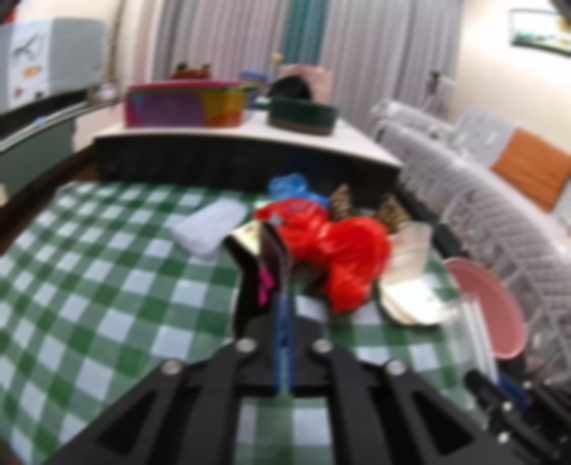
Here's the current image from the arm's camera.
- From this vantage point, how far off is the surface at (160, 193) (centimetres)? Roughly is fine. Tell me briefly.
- Approximately 35 centimeters.
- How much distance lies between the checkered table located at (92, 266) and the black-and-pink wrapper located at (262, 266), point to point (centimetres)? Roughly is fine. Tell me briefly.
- Looks like 22 centimeters.
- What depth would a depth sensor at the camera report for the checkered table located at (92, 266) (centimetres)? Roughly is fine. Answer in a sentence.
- It's 21 centimeters away.
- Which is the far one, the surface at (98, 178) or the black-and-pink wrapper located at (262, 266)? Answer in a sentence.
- I'd go with the surface at (98, 178).
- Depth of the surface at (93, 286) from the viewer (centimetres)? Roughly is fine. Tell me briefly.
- About 19 centimeters from the camera.
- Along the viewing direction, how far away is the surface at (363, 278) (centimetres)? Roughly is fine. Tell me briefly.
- 19 centimeters or so.
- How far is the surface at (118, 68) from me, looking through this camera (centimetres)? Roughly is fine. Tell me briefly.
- Looks like 117 centimeters.
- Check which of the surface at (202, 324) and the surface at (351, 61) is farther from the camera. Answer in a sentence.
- It would be the surface at (351, 61).
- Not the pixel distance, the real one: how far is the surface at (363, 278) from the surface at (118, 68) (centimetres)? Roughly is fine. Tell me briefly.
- Best guess: 217 centimeters.
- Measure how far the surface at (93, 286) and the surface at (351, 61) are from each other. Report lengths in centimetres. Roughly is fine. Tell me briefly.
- About 226 centimeters apart.
